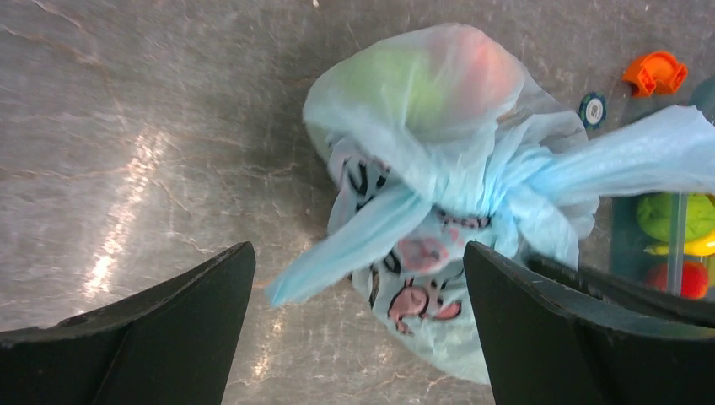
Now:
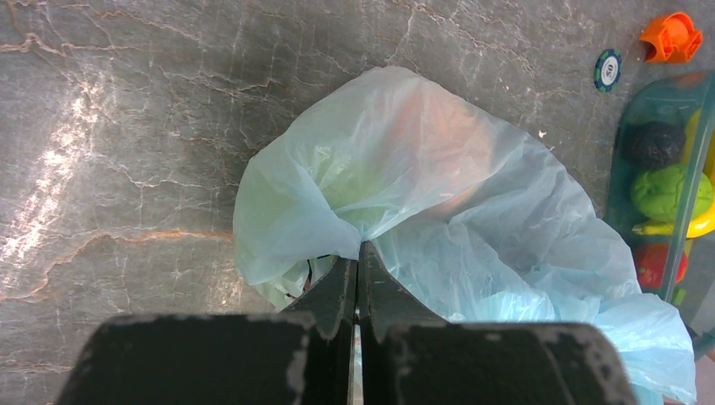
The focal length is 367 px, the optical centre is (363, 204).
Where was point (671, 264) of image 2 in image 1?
[672, 285]
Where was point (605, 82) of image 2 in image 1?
[591, 121]
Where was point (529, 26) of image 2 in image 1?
hidden
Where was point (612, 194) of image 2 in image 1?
[617, 219]
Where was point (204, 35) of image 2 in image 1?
[243, 140]
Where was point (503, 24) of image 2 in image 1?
hidden
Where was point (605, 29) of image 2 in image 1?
[584, 76]
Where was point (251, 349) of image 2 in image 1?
on the gripper
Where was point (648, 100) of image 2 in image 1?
hidden
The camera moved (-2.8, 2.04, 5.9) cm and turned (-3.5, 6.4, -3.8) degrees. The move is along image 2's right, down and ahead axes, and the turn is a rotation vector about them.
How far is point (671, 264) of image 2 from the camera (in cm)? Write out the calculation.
Same point in image 1: (672, 285)
Lens distortion: small
Corrected for the turn = (672, 285) rotated by (3.5, -6.4, 3.8) degrees = (600, 273)
Disparity in x = 600 - 671 = -71 px
Pixels from centre = 600 - 363 = 237 px
Depth = (focal length · move right - pixels from centre · move ahead) / disparity = (367 · (-2.8) - 237 · 5.9) / (-71) = (-1027.6 - 1398.3) / (-71) = -2425.9 / (-71) = 34.2 cm
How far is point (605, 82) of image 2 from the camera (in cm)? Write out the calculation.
Same point in image 1: (591, 121)
Lens distortion: small
Corrected for the turn = (591, 121) rotated by (3.5, -6.4, 3.8) degrees = (546, 116)
Disparity in x = 546 - 605 = -59 px
Pixels from centre = 546 - 363 = 183 px
Depth = (focal length · move right - pixels from centre · move ahead) / disparity = (367 · (-2.8) - 183 · 5.9) / (-59) = (-1027.6 - 1079.7) / (-59) = -2107.3 / (-59) = 35.7 cm
